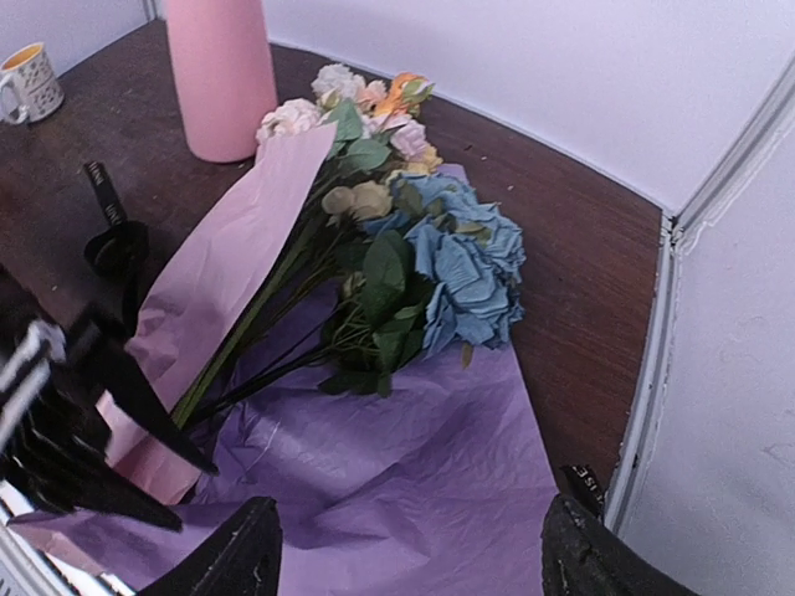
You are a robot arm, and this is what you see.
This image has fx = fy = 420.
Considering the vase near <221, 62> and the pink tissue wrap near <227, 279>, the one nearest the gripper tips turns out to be the pink tissue wrap.
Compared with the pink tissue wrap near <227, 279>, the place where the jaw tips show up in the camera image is lower.
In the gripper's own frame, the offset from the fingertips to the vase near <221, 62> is 0.185 m left, 0.160 m up and 0.351 m forward.
